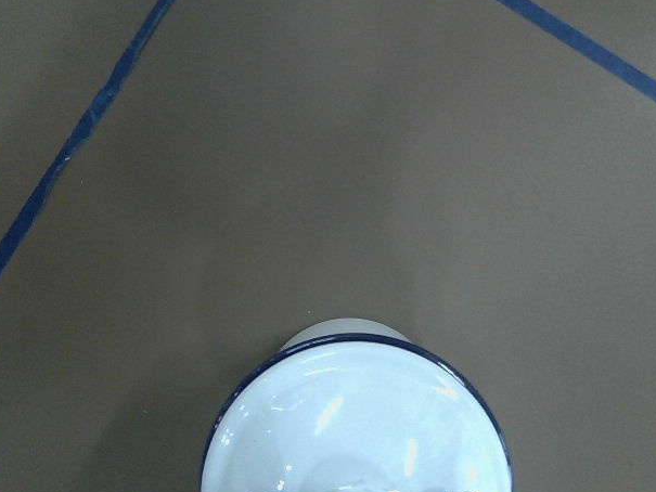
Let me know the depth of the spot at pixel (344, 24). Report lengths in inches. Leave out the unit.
11
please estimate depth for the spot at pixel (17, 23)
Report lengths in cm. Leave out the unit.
28
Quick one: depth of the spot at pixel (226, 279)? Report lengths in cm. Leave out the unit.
28
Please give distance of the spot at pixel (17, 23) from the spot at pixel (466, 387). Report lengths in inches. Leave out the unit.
12
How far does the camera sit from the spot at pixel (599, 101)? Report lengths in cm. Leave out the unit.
27
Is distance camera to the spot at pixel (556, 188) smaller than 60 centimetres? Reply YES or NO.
YES
